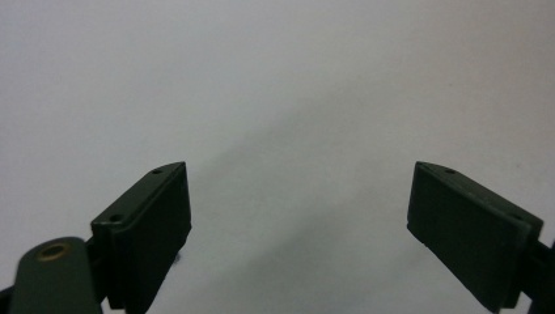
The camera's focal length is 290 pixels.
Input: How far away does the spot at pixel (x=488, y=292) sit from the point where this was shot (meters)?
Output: Approx. 0.069 m
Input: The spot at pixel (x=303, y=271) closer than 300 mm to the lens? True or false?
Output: True
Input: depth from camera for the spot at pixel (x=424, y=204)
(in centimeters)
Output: Approx. 8.9 cm
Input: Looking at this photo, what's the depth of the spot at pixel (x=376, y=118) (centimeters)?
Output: Approx. 16.8 cm
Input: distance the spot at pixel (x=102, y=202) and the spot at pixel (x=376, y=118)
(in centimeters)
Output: Approx. 17.4 cm
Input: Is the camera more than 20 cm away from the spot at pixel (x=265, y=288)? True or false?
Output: False
